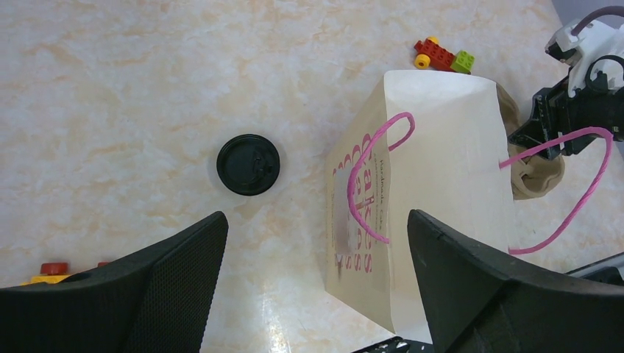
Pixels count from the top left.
- At what distance from the camera does the black lid at pixel column 248, row 159 appear? Answer in a sentence.
- The camera is separated from the black lid at pixel column 248, row 159 by 48.4 cm.
- I'm curious how wide the black lid at pixel column 248, row 159 is. Answer in a sentence.
- Side to side, the width of the black lid at pixel column 248, row 159 is about 9.3 cm.
- how far away is the bag at pixel column 434, row 169 from the camera in this shot
Answer in a sentence.
- The bag at pixel column 434, row 169 sits 30.5 cm from the camera.
